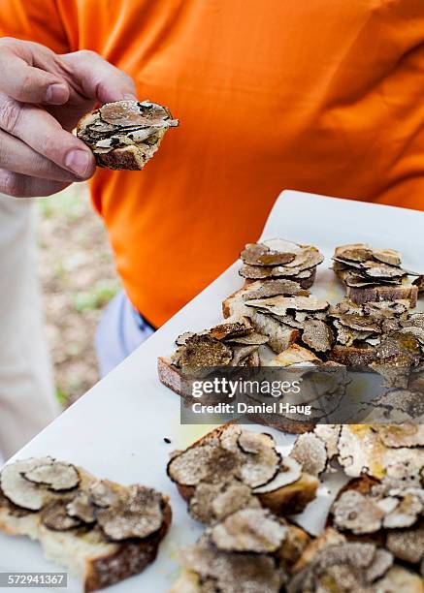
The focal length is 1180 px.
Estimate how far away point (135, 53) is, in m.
0.931
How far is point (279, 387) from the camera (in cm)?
72.6
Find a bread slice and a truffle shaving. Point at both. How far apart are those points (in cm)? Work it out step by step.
Bread slice: at (266, 494), depth ≈ 62.5 cm
Truffle shaving: at (249, 532), depth ≈ 58.9 cm
Gap across the image ≈ 1.6 cm
Depth gap = 62.5 − 58.9 = 3.6 cm
Distance = √(gap across the image² + depth gap²) = √(1.6² + 3.6²) = 3.9 cm
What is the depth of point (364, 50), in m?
0.883
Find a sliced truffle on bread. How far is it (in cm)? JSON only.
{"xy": [240, 476], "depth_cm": 63.4}
